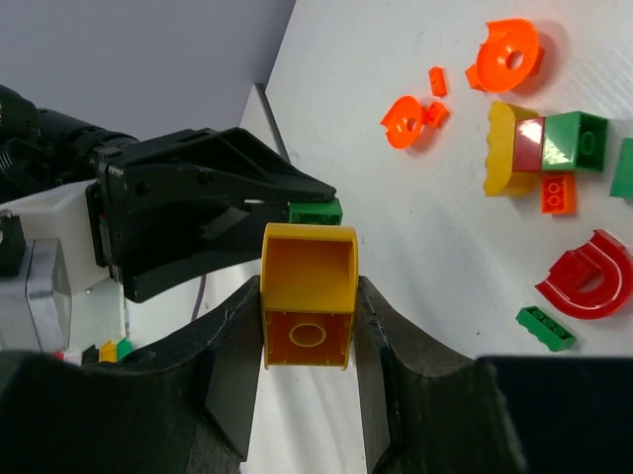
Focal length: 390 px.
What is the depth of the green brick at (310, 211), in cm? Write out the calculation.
Real size ≈ 3.1 cm
Edges: (289, 211), (341, 211)
Apparent size = 341 - 289 = 52 px
Depth = focal length * real size / apparent size = 390 * 3.1 / 52 = 23.2 cm
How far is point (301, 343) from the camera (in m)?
0.139
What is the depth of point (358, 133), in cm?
44.7
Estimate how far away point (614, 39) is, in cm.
22.2
